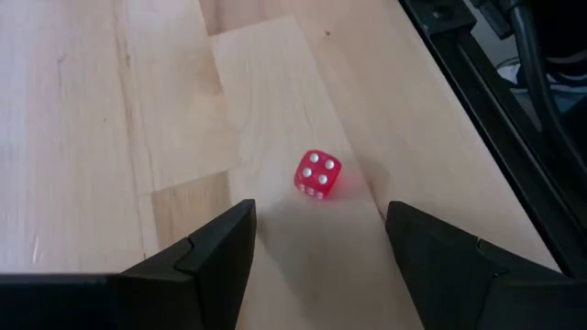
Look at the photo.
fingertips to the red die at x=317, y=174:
1.9 cm
